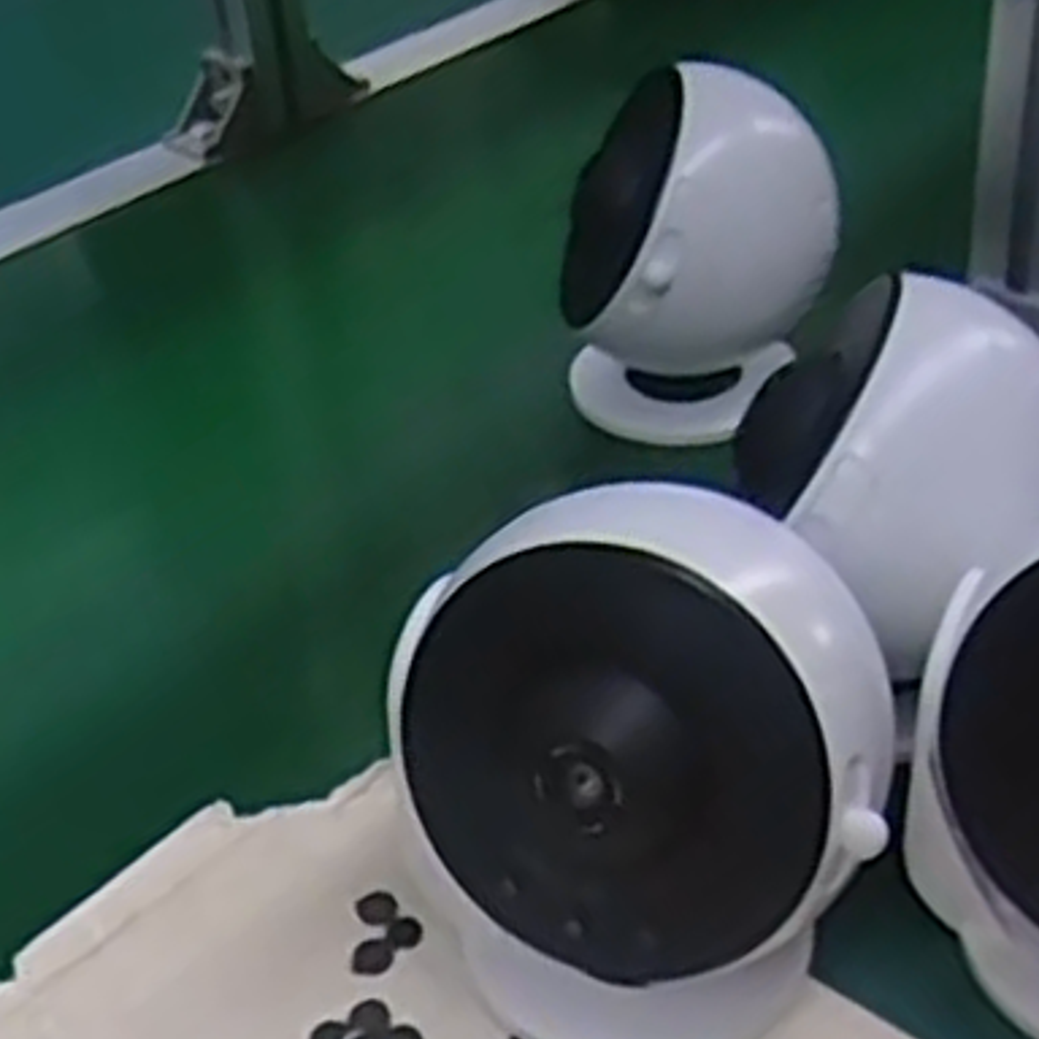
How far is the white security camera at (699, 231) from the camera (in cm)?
59.1
